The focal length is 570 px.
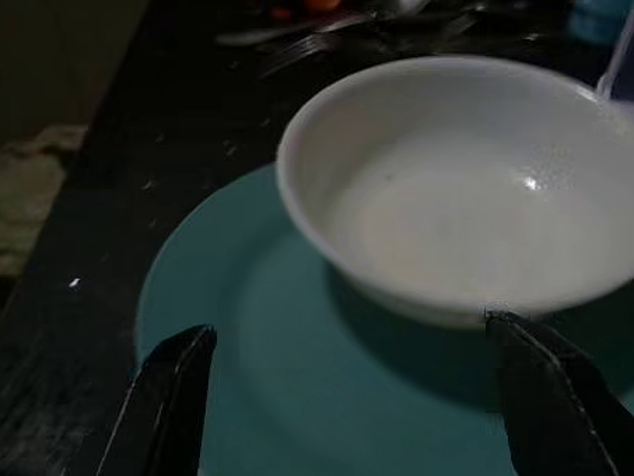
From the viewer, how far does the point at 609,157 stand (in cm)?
24.3

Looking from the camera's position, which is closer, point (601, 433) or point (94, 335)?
point (601, 433)

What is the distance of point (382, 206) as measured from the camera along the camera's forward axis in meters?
0.26

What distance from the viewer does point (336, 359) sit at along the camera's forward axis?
21.4 centimetres

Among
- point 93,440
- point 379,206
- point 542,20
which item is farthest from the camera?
point 542,20

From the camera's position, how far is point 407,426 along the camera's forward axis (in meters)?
0.19

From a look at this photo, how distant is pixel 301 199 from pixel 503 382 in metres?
0.13

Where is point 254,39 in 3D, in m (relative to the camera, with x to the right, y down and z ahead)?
(-0.048, -0.154, 0.443)

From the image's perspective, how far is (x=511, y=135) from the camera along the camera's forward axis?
0.27 meters

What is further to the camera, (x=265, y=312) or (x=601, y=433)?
(x=265, y=312)

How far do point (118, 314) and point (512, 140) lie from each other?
191 mm

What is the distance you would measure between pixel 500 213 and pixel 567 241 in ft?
0.10

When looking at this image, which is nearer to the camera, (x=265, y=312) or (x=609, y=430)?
(x=609, y=430)

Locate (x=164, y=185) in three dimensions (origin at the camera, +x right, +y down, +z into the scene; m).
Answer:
(-0.081, -0.028, 0.302)

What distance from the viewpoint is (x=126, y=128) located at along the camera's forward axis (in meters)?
0.34

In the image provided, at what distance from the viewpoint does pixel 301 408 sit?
19.5cm

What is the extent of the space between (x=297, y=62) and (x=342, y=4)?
0.11 meters

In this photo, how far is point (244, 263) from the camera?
24.4 cm

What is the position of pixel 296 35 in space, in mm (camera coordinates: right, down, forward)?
(-16, -161, 454)

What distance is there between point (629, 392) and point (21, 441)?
0.691 ft

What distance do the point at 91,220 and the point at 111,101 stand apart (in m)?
0.12

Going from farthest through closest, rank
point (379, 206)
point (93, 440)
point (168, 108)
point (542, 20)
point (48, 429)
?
point (542, 20) → point (168, 108) → point (379, 206) → point (48, 429) → point (93, 440)

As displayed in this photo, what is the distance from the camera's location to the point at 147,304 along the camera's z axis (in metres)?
0.22
